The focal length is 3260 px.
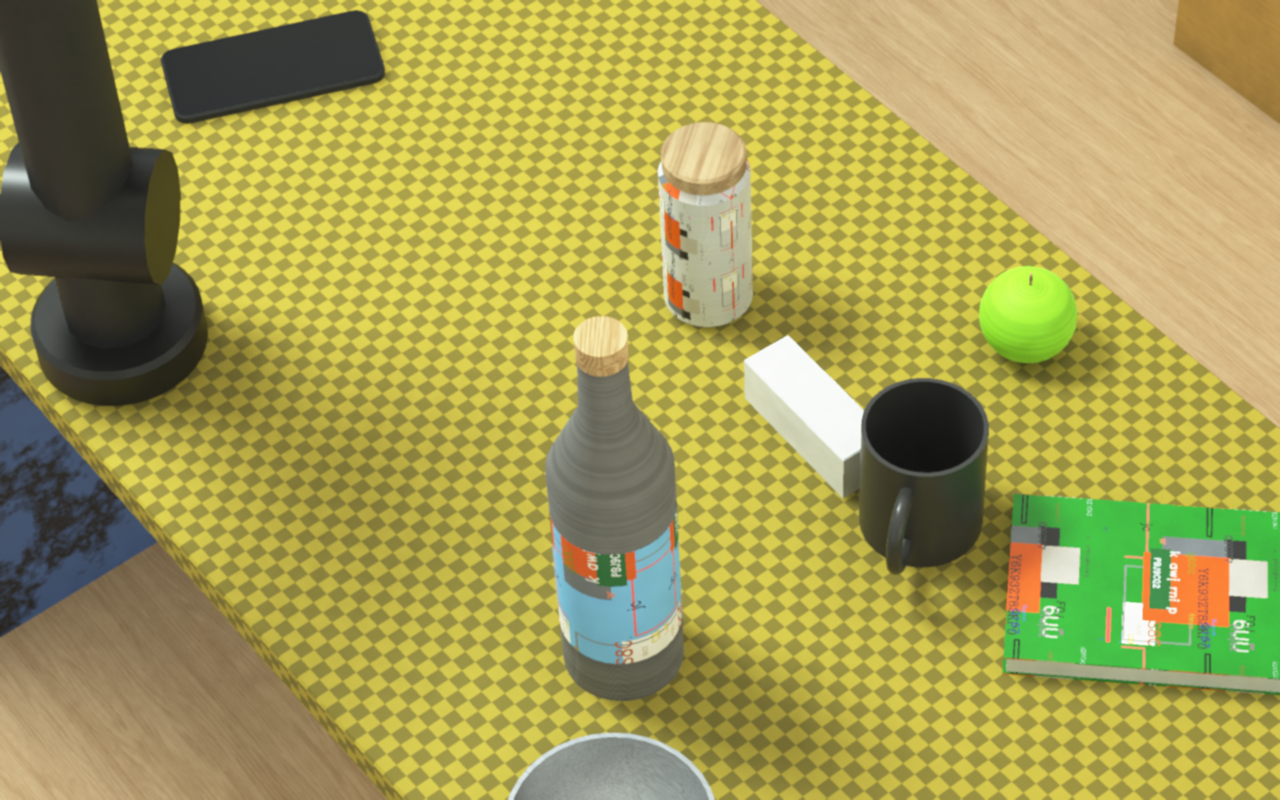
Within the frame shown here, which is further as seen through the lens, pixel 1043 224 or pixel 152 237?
pixel 1043 224

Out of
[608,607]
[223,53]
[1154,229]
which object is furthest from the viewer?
[1154,229]

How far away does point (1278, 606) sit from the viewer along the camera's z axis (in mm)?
2027

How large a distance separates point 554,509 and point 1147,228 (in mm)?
1665

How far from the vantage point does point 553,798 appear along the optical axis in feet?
6.425

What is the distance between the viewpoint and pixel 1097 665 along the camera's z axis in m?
2.005

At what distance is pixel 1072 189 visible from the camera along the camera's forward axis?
3.485 meters

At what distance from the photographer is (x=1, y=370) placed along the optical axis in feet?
9.595

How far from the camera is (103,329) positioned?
2165mm

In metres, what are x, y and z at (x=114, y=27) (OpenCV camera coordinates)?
(-0.392, -0.278, 2.432)

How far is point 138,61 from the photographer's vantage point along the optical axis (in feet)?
7.897

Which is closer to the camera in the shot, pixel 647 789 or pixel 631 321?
pixel 647 789

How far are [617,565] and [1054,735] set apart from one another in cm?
29.8

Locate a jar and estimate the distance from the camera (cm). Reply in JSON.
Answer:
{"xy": [706, 224], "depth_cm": 213.2}

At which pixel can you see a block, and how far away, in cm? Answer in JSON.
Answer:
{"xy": [807, 411], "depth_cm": 211.3}

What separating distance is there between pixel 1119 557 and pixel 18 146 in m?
0.756

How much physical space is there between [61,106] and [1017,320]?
0.634 meters

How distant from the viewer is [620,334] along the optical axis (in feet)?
5.958

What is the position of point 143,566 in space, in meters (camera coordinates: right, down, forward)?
(-0.489, 0.164, 3.206)
